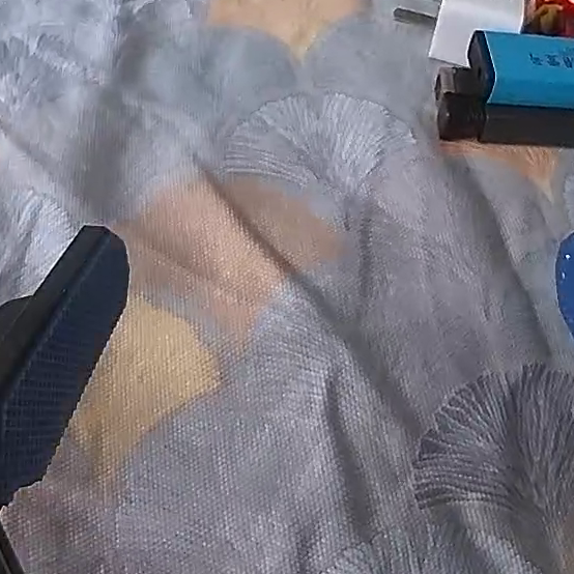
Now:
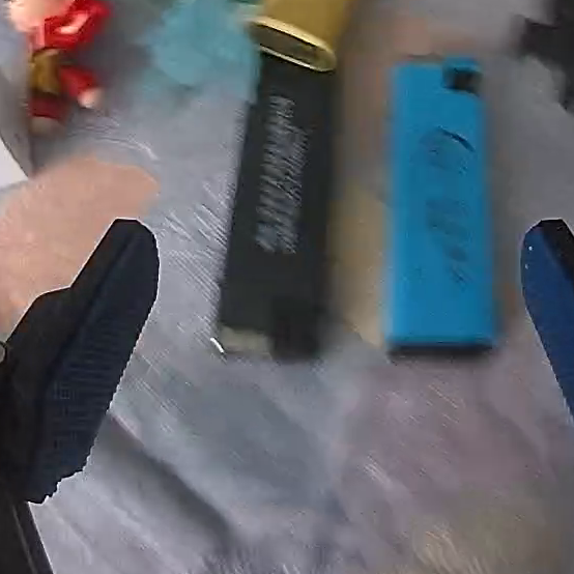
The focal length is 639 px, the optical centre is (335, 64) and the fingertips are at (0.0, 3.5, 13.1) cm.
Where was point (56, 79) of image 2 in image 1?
[553, 26]
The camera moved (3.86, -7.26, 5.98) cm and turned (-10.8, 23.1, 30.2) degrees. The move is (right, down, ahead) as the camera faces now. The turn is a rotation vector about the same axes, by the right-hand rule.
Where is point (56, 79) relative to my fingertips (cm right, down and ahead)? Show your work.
Match in image 1: (553, 26)
Lens distortion: noticeable, but triangulation still works here
Without the rotation = (553, 26) rotated by (10.8, -23.1, -30.2) degrees = (221, -128)
Shift in y = -128 - 79 = -207 px
Pixels from centre = -128 - 64 = -192 px
Depth = (focal length * move down - pixels from centre * move ahead) / shift = (639 * (-7.26) - (-192) * 5.98) / (-207) = (-4639.14 - (-1148.16)) / (-207) = -3490.98 / (-207) = 16.9 cm
Right of the camera ≈ -7.9 cm
Down from the camera ≈ 0.4 cm
Offset = (right, down, depth) - fingertips = (-7.9, 0.4, 16.9) - (0.0, 3.5, 13.1) = (-7.9, -3.1, 3.8) cm
Between the fingers? no
